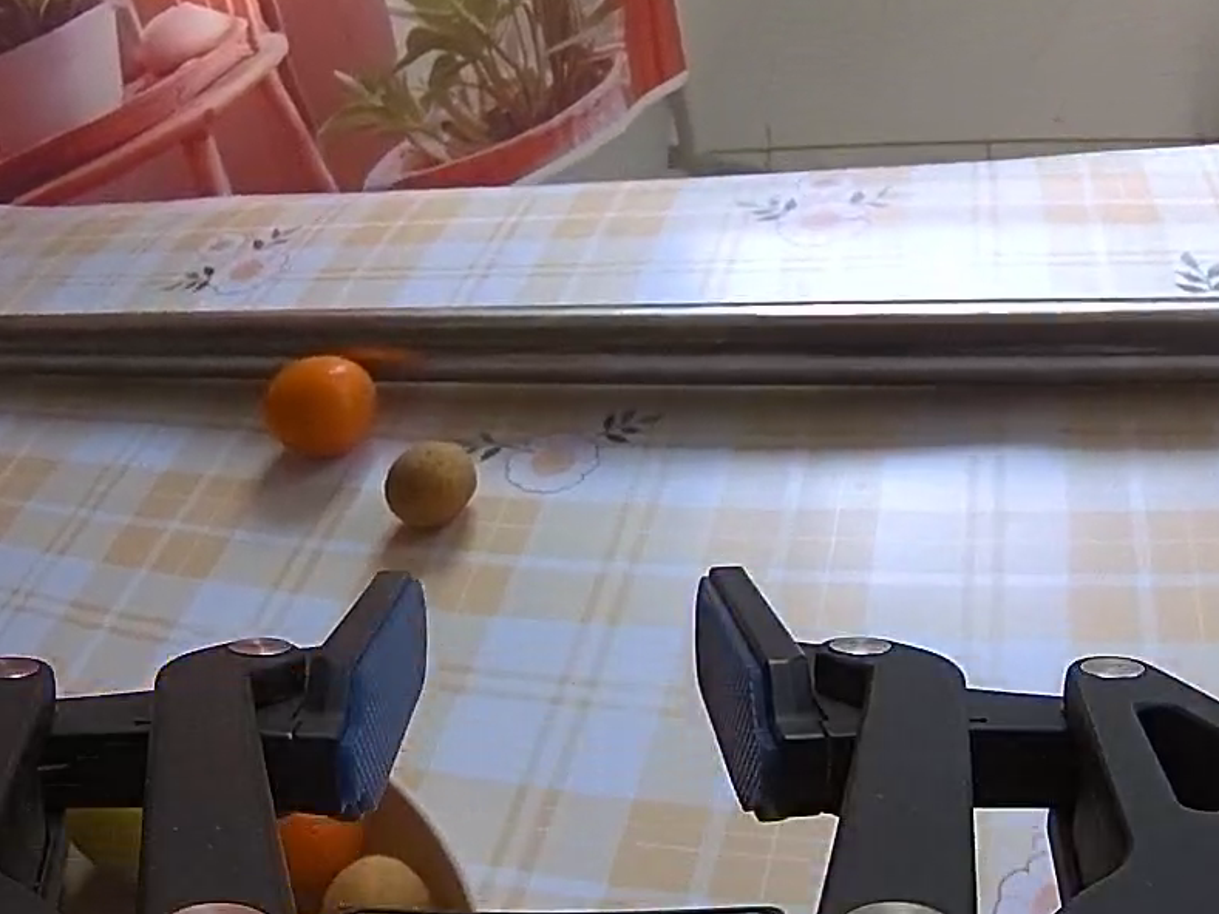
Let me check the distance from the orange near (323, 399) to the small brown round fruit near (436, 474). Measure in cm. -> 6.1cm
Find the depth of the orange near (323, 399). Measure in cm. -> 39.3cm
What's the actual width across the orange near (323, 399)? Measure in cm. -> 4.0cm
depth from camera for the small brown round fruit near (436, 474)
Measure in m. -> 0.355m
